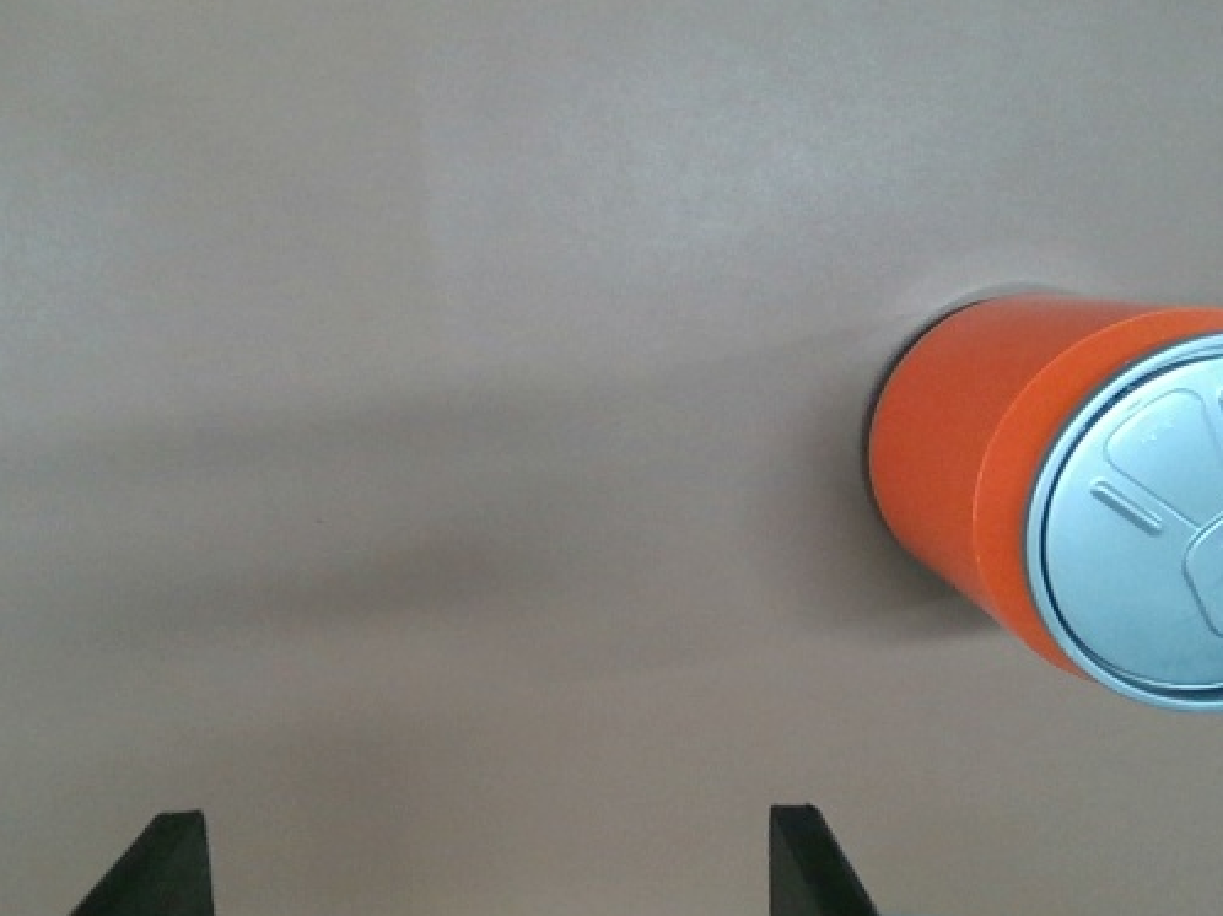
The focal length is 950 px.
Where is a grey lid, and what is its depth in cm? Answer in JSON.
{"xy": [1182, 494], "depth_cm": 39.5}
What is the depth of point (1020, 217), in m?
0.56
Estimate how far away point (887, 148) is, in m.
0.56
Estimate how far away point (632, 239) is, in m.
0.57
